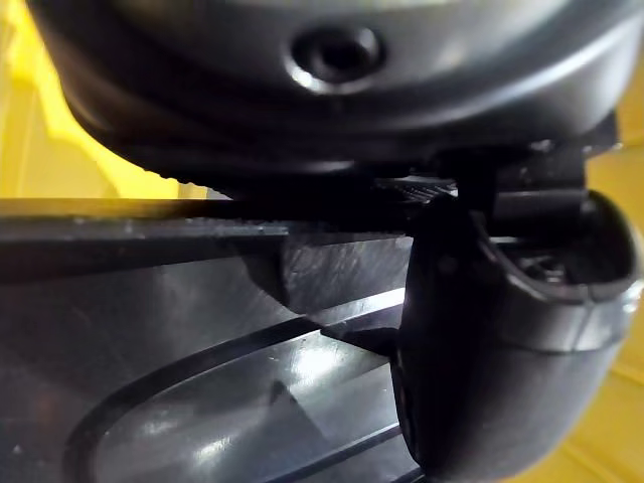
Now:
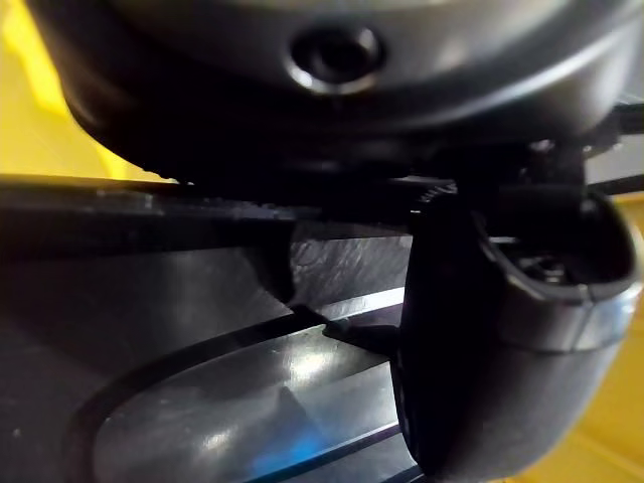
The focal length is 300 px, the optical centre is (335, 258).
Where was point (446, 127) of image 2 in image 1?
on the gripper
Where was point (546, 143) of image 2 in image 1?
on the gripper
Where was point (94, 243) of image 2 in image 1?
moved
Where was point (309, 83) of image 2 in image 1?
moved
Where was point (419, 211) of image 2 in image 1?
on the gripper
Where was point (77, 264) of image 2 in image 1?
moved
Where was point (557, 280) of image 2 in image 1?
on the gripper
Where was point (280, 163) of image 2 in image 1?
on the gripper
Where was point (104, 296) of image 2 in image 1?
moved
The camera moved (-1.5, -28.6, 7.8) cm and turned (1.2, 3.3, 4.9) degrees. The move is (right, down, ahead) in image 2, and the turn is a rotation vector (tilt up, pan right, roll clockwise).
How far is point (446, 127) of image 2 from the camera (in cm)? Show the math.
Match in image 1: it moves with the camera, so can't triangulate
Depth by eye ≈ 5.2 cm
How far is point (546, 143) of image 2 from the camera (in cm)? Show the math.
Match in image 1: it moves with the camera, so can't triangulate
Depth by eye ≈ 5.0 cm
